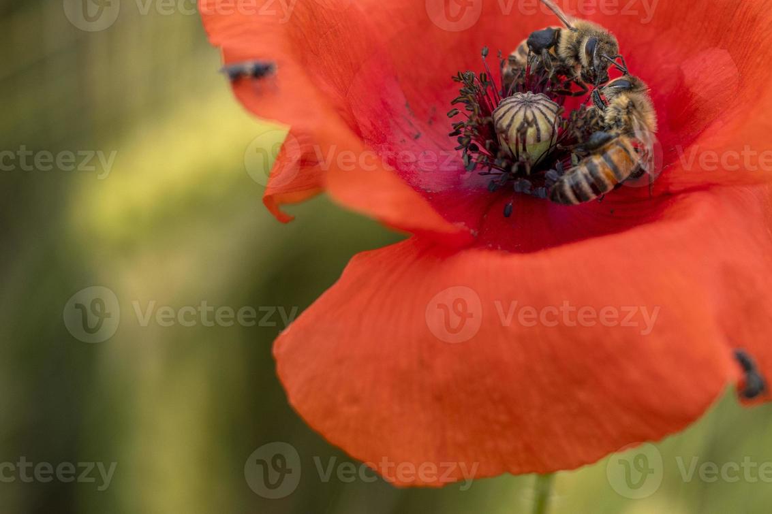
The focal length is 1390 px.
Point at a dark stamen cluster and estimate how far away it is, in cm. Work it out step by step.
Position in the image: (498, 144)
Endpoints: (458, 96), (576, 160)
Size in the image = sqrt((576 - 458)^2 + (160 - 96)^2) = 134 px
Physical size ≈ 1.6 cm
Depth = focal length * physical size / size in the image = 1390 * 1.6 / 134 = 16.6 cm
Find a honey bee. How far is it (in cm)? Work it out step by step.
Position in the image: (611, 143)
Endpoints: (572, 204), (646, 85)
Size in the image = sqrt((646 - 572)^2 + (204 - 85)^2) = 140 px
Physical size ≈ 1.4 cm
Depth = focal length * physical size / size in the image = 1390 * 1.4 / 140 = 13.9 cm
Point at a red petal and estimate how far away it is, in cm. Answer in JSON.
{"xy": [531, 366], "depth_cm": 12.5}
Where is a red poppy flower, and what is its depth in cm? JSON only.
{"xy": [540, 269], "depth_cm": 12.9}
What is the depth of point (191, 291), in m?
0.199
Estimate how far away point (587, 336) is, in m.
0.124
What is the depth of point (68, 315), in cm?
20.7
